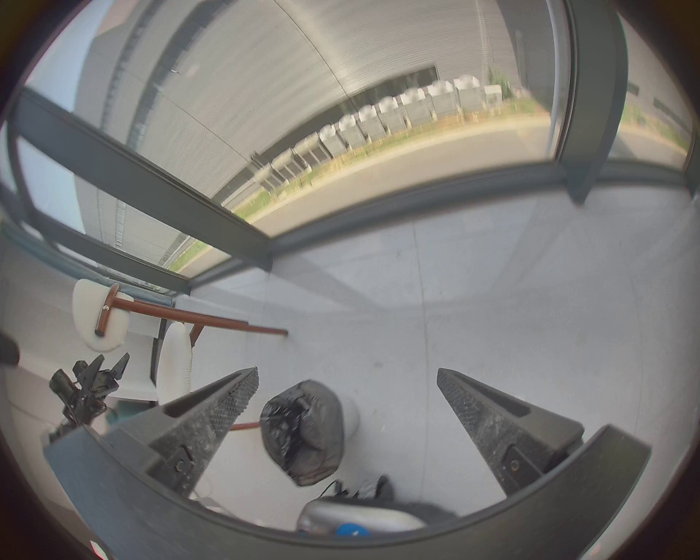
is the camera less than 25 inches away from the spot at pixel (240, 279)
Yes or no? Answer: No
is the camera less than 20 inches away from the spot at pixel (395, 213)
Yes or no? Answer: No
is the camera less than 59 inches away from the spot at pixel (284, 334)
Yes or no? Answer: Yes
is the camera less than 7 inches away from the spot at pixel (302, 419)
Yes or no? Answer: No
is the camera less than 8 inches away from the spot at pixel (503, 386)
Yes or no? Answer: No
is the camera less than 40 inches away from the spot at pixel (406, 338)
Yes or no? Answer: Yes
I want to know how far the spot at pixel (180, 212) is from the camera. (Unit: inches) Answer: 22.2 inches
